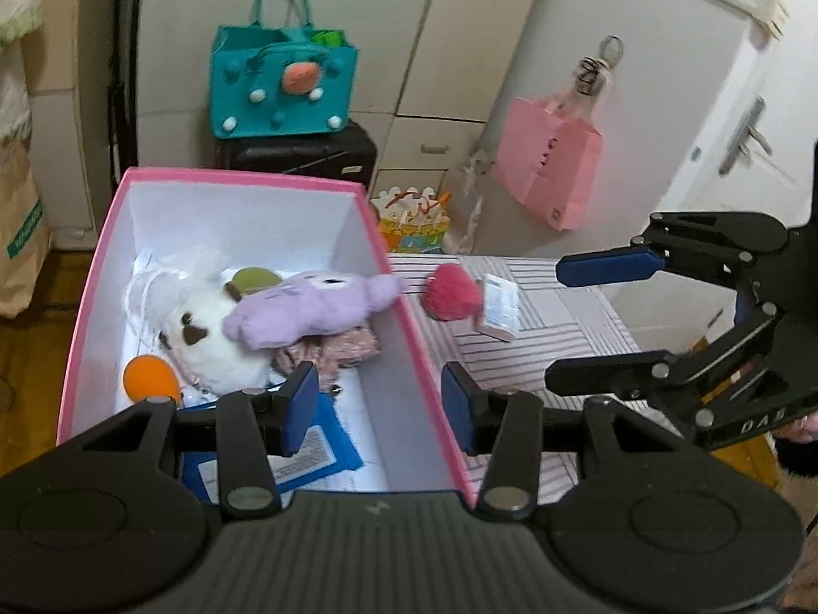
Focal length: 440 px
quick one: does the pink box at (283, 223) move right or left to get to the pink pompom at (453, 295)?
right

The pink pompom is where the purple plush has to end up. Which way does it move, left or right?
right

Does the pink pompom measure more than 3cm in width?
Yes.

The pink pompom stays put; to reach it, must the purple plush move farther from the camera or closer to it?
farther

